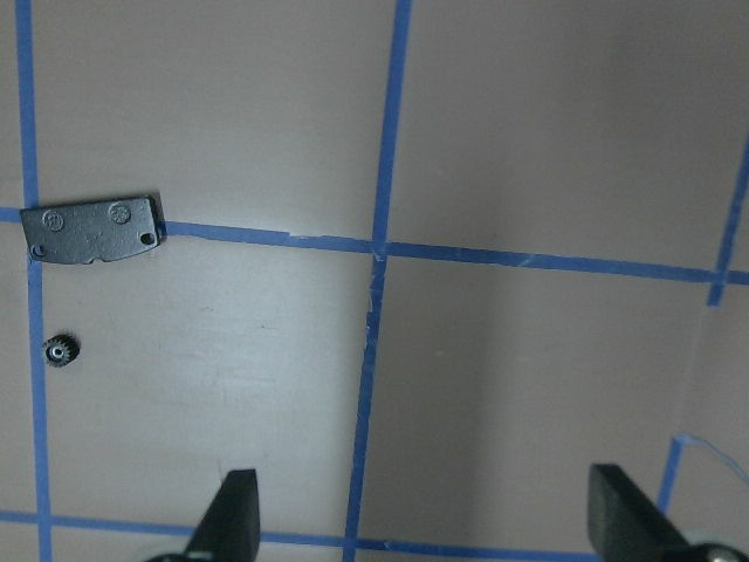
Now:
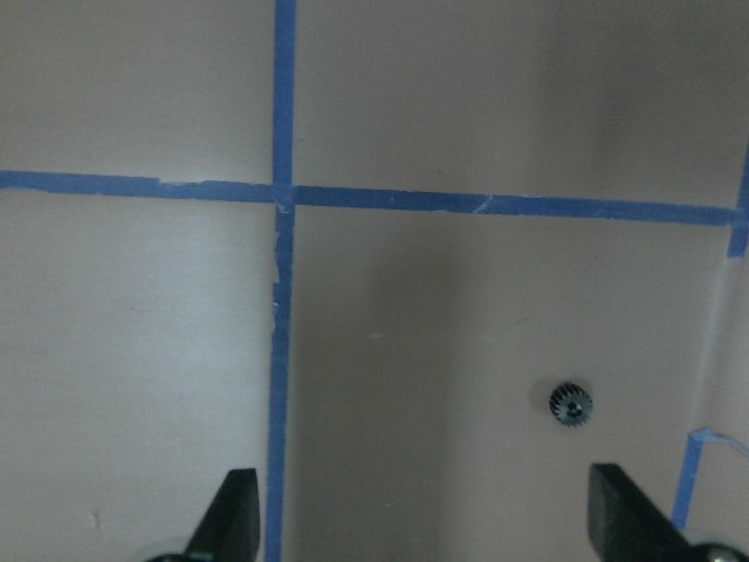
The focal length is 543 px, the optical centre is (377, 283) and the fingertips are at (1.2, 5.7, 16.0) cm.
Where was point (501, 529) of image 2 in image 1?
[522, 508]
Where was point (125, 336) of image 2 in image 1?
[255, 347]
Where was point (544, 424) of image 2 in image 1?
[560, 426]
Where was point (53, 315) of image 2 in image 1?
[202, 330]
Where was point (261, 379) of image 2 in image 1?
[353, 383]
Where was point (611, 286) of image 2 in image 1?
[617, 324]
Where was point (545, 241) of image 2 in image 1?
[570, 289]
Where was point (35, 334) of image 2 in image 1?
[188, 344]
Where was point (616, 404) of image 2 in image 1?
[616, 412]
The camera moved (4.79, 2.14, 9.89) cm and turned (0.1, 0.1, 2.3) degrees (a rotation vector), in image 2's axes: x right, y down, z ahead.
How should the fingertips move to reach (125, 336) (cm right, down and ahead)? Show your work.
Same point in image 1: (255, 347)
Lens distortion: small
Corrected for the turn = (255, 347) rotated by (-0.1, -0.1, -2.3) degrees = (257, 353)
Disparity in x = 257 − 125 = 132 px
Pixels from centre = 257 − 377 = -120 px
Depth = (focal length × move right − pixels from centre × move ahead) / disparity = (543 × 4.79 − (-120) × 9.89) / 132 = (2600.97 − (-1186.8)) / 132 = 3787.77 / 132 = 28.7 cm
Right of the camera = (x − centre x) × depth / focal length = (125 − 377) × 28.7 / 543 = -13.3 cm
Down from the camera = (y − centre y) × depth / focal length = (336 − 283) × 28.7 / 543 = 2.8 cm
From the fingertips = (right, down, depth) − fingertips = (-13.3, 2.8, 28.7) − (1.2, 5.7, 16.0) = (-14.5, -2.9, 12.7) cm
Would the fingertips close on that exact spot? no
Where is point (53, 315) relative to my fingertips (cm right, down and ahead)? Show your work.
Same point in image 1: (202, 330)
Lens distortion: small
Corrected for the turn = (202, 330) rotated by (-0.1, -0.1, -2.3) degrees = (203, 338)
Disparity in x = 203 − 53 = 150 px
Pixels from centre = 203 − 377 = -174 px
Depth = (focal length × move right − pixels from centre × move ahead) / disparity = (543 × 4.79 − (-174) × 9.89) / 150 = (2600.97 − (-1720.86)) / 150 = 4321.83 / 150 = 28.8 cm
Right of the camera = (x − centre x) × depth / focal length = (53 − 377) × 28.8 / 543 = -17.2 cm
Down from the camera = (y − centre y) × depth / focal length = (315 − 283) × 28.8 / 543 = 1.7 cm
From the fingertips = (right, down, depth) − fingertips = (-17.2, 1.7, 28.8) − (1.2, 5.7, 16.0) = (-18.4, -4.0, 12.8) cm
Would the fingertips close on that exact spot? no
